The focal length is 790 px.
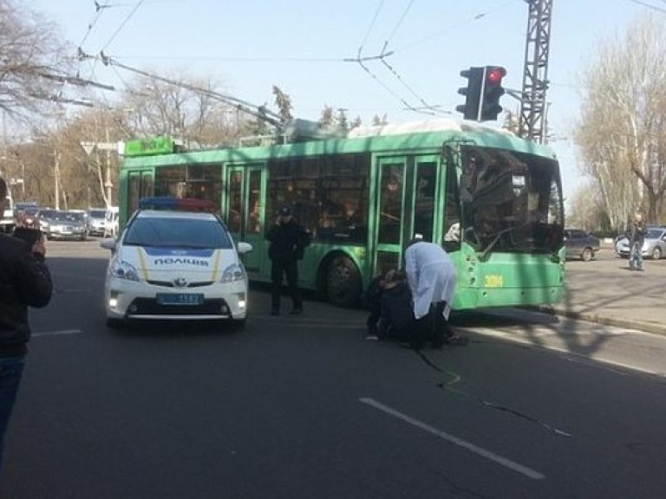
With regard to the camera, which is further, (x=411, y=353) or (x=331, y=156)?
(x=331, y=156)

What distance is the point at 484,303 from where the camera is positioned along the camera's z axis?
38.1 ft

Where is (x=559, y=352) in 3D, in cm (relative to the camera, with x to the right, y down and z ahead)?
(289, 131, 1010)

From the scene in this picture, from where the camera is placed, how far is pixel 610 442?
5906mm

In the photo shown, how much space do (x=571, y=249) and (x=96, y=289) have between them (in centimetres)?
2526

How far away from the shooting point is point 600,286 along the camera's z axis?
2044 centimetres

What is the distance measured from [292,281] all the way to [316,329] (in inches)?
69.4

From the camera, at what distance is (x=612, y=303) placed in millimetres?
16188

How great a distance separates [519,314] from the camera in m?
14.7

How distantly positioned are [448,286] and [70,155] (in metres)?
68.6

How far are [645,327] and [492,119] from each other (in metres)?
4.75

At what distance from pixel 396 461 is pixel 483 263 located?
6.75m

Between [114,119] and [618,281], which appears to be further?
[114,119]

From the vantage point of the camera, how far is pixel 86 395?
22.2 feet

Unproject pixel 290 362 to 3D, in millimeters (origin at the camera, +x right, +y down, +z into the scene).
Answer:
(-449, 1207, 8445)

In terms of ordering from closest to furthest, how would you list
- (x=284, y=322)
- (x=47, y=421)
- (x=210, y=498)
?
(x=210, y=498) < (x=47, y=421) < (x=284, y=322)

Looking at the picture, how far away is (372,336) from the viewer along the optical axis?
1039 cm

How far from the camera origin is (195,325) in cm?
1083

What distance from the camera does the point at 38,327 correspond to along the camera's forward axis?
10562mm

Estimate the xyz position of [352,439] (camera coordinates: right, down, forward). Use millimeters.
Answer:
(139, 1356, 5641)

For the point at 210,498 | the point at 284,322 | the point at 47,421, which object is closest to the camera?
the point at 210,498

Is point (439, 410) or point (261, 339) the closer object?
point (439, 410)

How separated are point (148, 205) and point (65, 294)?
221cm
